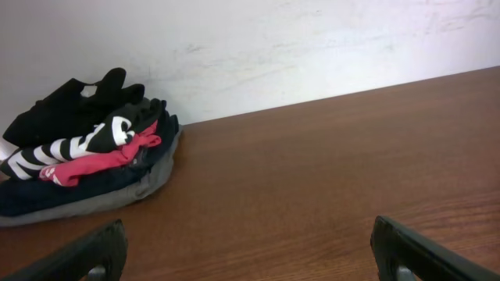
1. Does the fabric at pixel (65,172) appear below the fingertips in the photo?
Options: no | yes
no
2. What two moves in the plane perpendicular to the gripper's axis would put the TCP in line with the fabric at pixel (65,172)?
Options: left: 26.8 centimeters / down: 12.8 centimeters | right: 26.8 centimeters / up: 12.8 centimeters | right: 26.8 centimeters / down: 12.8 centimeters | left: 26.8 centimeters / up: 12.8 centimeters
left: 26.8 centimeters / down: 12.8 centimeters
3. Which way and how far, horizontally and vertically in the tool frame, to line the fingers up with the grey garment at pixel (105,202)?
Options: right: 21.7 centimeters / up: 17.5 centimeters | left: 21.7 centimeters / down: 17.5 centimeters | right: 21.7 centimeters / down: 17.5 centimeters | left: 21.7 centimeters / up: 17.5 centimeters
left: 21.7 centimeters / down: 17.5 centimeters
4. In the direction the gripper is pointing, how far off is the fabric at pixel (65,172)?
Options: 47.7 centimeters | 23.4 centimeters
23.4 centimeters
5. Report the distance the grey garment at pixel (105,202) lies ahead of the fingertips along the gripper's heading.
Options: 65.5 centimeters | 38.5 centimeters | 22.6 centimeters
22.6 centimeters
